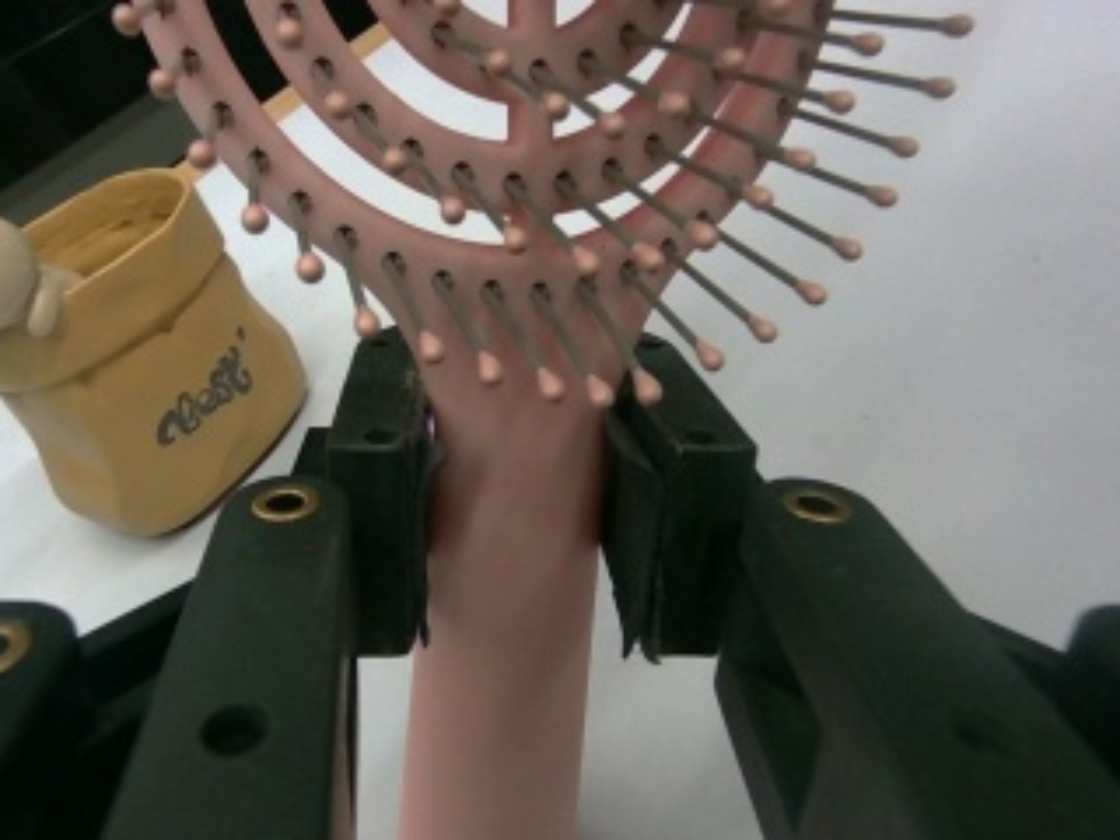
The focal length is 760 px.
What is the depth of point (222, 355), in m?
0.212
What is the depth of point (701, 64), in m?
0.080
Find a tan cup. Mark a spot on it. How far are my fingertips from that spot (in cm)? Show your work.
Where the fingertips would meet: at (526, 433), depth ≈ 11.2 cm
Tan cup: at (152, 393), depth ≈ 19.9 cm
Ahead = object depth − fingertip depth = 19.9 − 11.2 = 8.7 cm
Right of the fingertips ≈ -9.0 cm
Down from the fingertips ≈ -0.9 cm
Total distance = √(ahead² + right² + down²) = √(8.7² + (-9.0)² + (-0.9)²) = 12.5 cm
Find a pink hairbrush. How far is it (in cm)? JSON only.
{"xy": [523, 306], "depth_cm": 8.6}
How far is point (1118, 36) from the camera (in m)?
0.254
